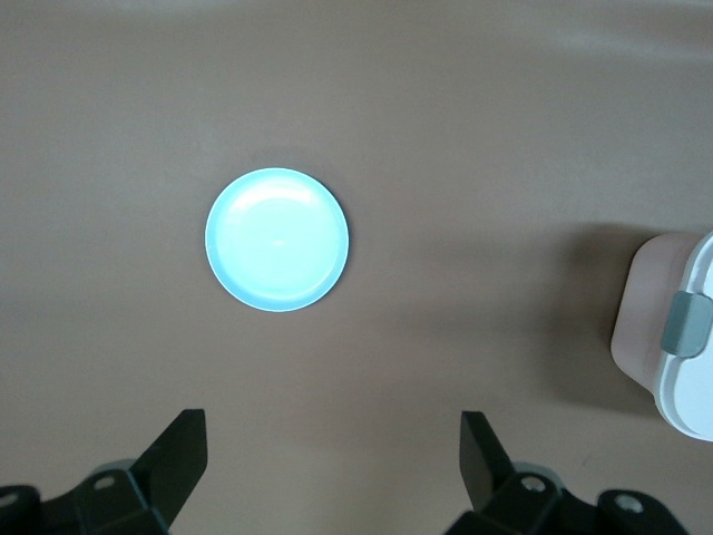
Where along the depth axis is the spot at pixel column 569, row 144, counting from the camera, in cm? The depth is 55.5 cm.
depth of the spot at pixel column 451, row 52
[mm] Its depth is about 541 mm.
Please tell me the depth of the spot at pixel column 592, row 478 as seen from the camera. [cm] 61.9 cm, roughly.
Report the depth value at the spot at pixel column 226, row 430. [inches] About 24.2 in from the camera.
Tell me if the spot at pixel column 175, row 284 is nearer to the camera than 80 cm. Yep
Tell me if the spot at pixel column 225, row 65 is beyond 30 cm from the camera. Yep
